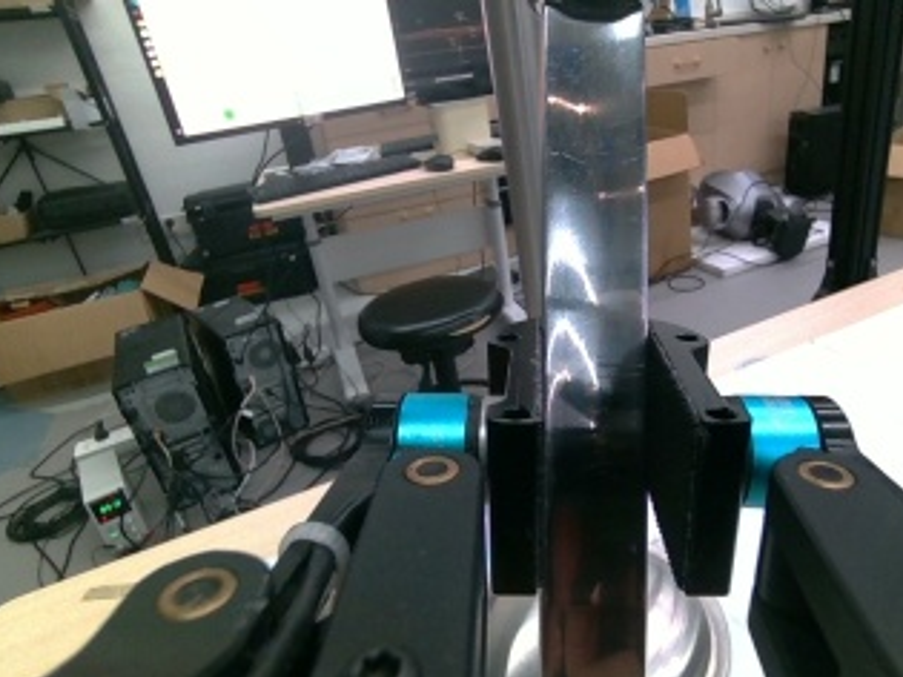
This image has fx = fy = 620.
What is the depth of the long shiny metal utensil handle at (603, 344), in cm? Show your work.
Real span ≈ 1.6 cm
Endpoints: (540, 344), (646, 344)
Span in the image = 646 - 540 = 106 px
Distance from the camera = focal length × real span / span in the image = 620 × 1.6 / 106 = 9.4 cm
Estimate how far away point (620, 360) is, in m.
0.09
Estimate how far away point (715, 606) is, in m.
0.34
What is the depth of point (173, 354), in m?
1.42
